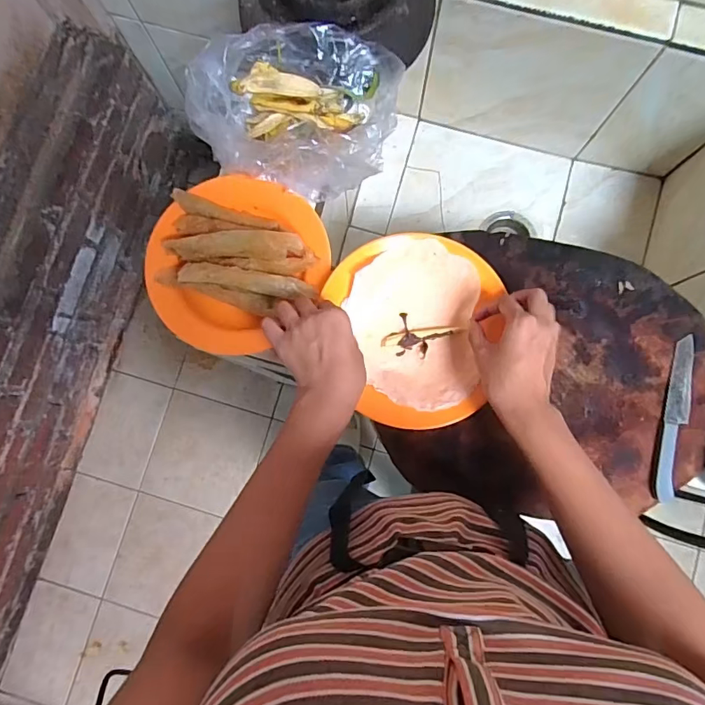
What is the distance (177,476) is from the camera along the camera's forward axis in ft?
4.30

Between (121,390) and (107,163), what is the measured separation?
606 millimetres

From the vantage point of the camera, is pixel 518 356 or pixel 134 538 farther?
pixel 134 538

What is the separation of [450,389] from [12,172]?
973mm

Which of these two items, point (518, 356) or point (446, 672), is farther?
point (518, 356)

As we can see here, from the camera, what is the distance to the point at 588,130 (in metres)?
0.81

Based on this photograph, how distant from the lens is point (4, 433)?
1.03 meters

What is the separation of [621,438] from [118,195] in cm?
120.1

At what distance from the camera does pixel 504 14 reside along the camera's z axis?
0.65 meters

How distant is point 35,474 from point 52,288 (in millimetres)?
463

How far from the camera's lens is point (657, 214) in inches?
33.35

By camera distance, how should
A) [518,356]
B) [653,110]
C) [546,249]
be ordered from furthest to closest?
[653,110], [546,249], [518,356]

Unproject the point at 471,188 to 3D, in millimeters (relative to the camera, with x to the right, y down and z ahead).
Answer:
(218, -303, 885)

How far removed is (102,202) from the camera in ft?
3.74

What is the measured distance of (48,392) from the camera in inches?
44.32

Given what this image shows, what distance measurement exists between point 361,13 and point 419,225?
38.8 cm

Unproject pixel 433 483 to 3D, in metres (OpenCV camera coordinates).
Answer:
(0.089, 0.145, 0.529)

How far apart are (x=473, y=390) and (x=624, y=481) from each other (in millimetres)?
196

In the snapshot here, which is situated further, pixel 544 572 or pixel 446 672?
pixel 544 572

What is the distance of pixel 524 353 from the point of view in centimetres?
43.7

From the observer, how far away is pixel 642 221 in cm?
85.5

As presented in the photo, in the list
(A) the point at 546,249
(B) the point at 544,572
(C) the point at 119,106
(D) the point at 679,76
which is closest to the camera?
(B) the point at 544,572

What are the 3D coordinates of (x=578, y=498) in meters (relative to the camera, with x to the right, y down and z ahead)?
(0.181, 0.117, 0.385)
